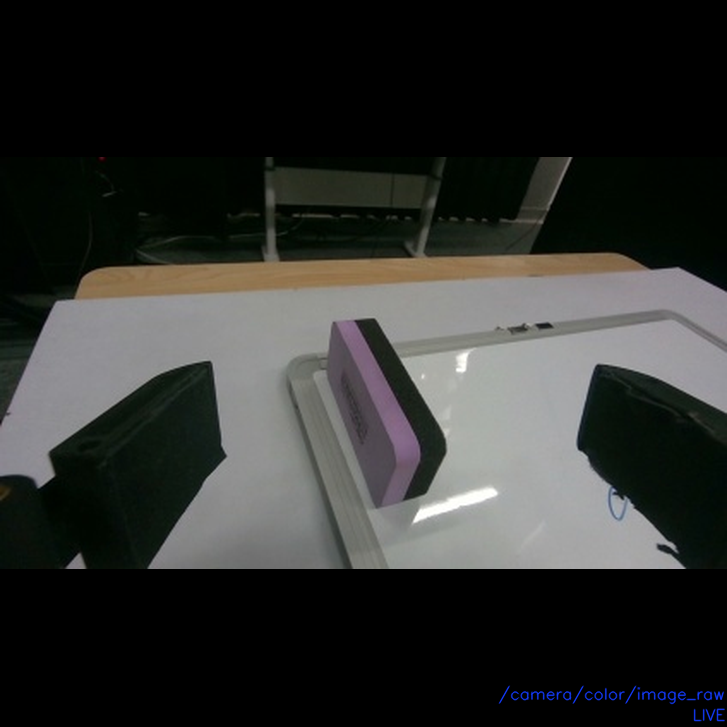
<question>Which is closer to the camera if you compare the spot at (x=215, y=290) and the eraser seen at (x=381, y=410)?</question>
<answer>eraser seen at (x=381, y=410)</answer>
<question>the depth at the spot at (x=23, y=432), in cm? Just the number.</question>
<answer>21.4</answer>
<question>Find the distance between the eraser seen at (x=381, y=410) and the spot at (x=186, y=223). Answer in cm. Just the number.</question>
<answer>172.3</answer>
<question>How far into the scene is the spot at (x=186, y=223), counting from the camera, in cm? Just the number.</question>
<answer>159.3</answer>
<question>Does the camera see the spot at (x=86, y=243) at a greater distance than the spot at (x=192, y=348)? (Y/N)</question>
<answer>Y.</answer>
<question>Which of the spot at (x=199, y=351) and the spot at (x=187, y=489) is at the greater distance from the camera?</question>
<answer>spot at (x=199, y=351)</answer>
